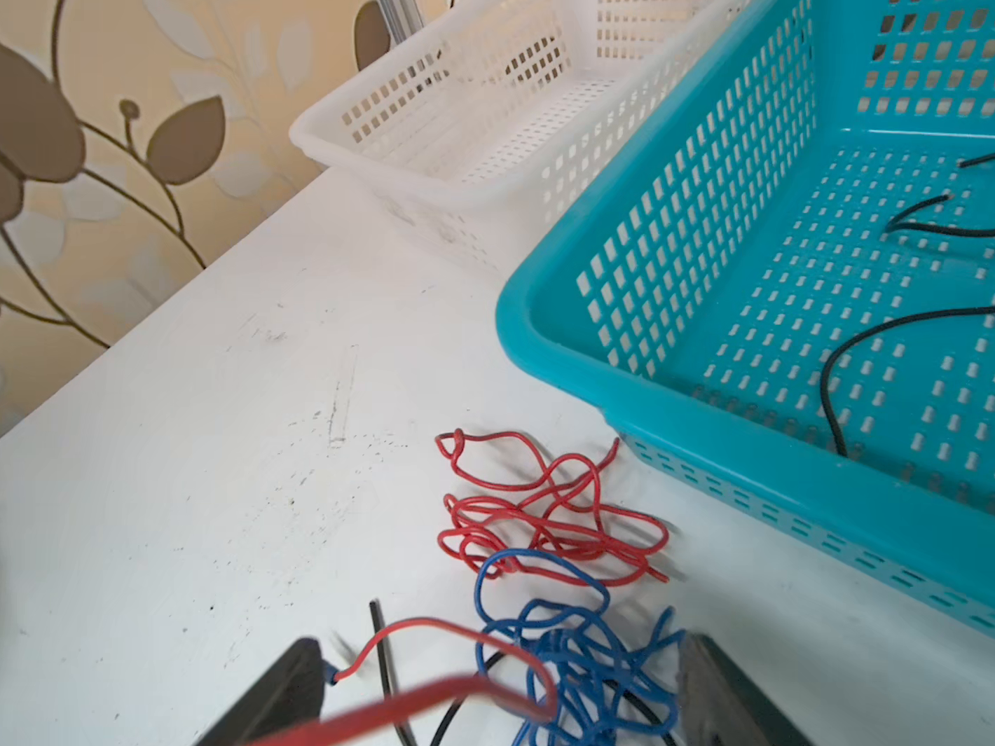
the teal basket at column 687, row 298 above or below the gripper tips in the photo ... above
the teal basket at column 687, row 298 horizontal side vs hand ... right
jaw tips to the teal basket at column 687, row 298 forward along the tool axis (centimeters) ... 19
